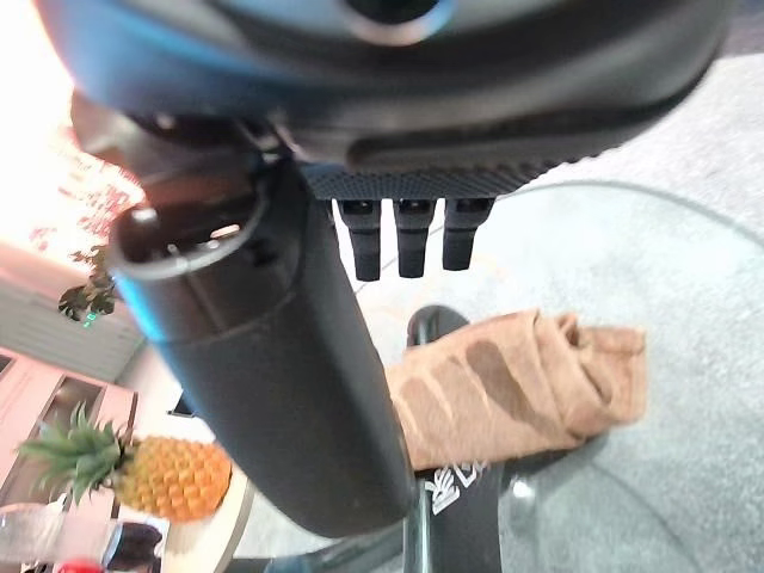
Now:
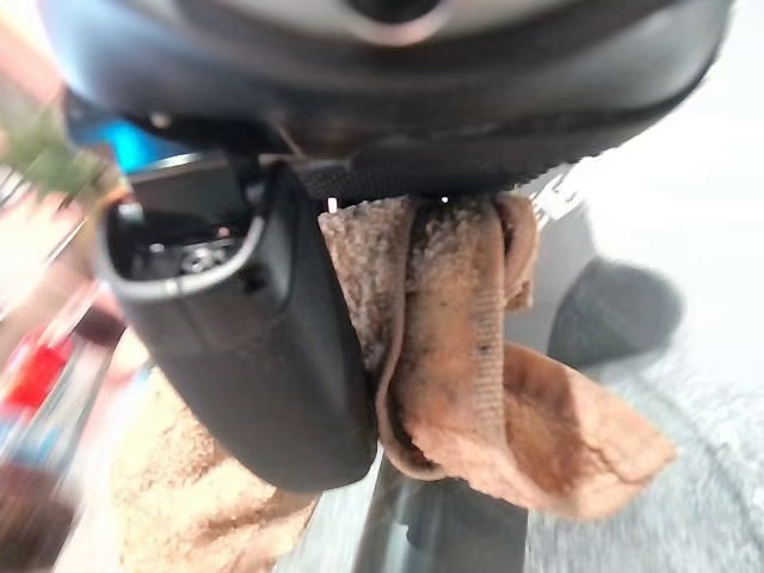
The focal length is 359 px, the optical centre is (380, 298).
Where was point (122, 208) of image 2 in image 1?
on the gripper
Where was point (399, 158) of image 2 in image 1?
on the gripper
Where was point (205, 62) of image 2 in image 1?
on the gripper
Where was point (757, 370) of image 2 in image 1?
out of view
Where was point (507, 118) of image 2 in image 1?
on the gripper
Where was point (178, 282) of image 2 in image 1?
moved
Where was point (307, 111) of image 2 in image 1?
on the gripper
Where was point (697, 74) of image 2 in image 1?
on the gripper
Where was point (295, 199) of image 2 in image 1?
on the gripper
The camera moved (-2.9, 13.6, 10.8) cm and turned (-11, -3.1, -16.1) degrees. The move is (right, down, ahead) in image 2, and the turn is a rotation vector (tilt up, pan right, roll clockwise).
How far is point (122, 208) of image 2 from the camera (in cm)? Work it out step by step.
Match in image 1: it moves with the camera, so can't triangulate
Estimated depth ≈ 5.2 cm
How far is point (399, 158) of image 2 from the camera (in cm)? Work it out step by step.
Match in image 1: it moves with the camera, so can't triangulate
Estimated depth ≈ 5.7 cm
